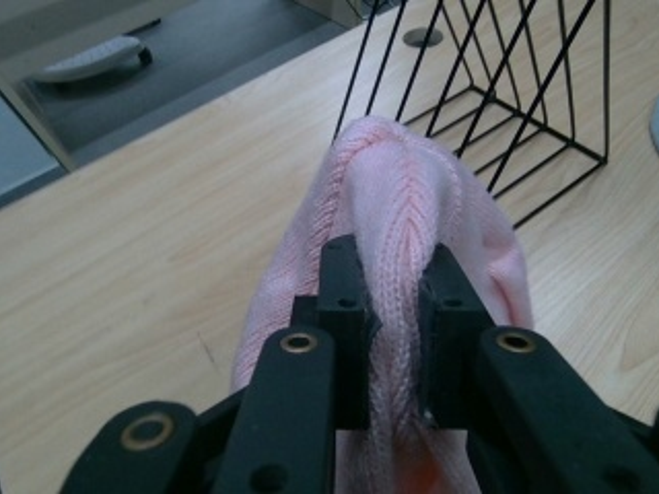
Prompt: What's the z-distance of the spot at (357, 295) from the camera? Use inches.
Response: 3.2 in.

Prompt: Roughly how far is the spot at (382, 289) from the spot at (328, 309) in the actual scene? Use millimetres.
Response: 17 mm.

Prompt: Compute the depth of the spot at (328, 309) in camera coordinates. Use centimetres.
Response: 7.7 cm.

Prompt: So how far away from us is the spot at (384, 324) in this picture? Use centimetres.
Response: 8.7 cm.

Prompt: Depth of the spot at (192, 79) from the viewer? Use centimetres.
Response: 166.6 cm.

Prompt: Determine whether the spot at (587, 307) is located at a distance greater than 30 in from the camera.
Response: No.

